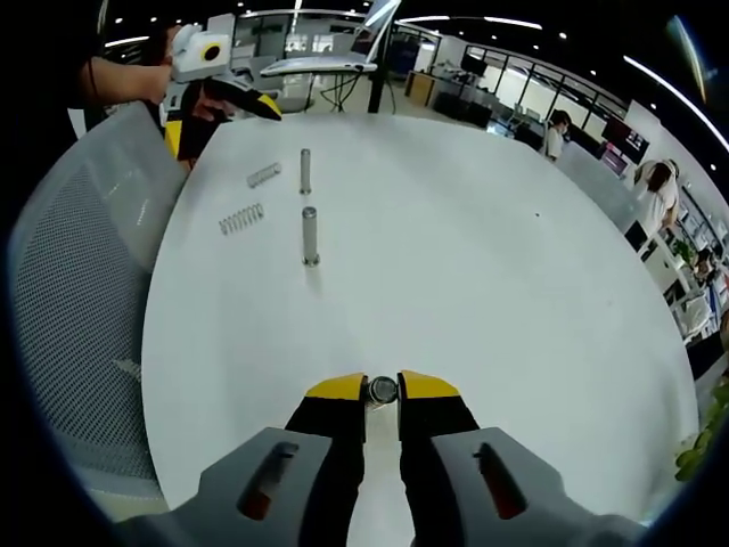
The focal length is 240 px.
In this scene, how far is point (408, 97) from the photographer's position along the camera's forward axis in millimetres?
4179

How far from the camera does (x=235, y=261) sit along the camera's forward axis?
0.204 m

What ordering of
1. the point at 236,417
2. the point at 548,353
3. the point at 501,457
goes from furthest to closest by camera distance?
the point at 548,353 > the point at 236,417 > the point at 501,457

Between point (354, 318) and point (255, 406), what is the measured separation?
0.341 feet

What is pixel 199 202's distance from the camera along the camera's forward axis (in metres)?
0.249

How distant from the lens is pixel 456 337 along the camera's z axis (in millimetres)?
193

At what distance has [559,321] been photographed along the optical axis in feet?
0.733

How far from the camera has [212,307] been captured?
17.0 centimetres

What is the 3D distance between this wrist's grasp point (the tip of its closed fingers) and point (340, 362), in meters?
0.049

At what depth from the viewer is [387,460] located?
123 millimetres

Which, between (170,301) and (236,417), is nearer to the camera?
(236,417)

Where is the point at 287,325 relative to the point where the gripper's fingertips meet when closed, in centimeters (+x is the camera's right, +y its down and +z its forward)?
(-7.2, -1.9, 5.0)

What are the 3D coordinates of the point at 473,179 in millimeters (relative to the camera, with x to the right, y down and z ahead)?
(186, -172, 409)

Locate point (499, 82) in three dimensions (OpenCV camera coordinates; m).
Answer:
(2.839, -4.274, 3.697)

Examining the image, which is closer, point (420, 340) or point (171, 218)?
point (420, 340)

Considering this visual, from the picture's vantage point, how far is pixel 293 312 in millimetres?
184

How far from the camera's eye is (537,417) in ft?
0.487

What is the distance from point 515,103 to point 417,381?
20.517 ft

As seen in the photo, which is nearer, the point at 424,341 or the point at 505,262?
the point at 424,341

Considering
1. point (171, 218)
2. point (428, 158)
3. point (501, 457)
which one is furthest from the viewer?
point (428, 158)

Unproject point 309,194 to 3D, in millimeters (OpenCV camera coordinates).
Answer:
(-83, -96, 287)

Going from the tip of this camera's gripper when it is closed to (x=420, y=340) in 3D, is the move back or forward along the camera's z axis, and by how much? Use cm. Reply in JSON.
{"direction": "forward", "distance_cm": 6.2}

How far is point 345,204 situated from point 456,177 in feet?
0.762

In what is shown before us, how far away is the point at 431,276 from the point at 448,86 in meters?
5.291

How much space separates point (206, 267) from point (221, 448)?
0.163 metres

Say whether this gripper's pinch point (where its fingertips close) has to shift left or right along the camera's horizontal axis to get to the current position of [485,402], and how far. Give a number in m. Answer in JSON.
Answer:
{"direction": "right", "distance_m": 0.085}

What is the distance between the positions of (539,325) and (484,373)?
0.100 metres
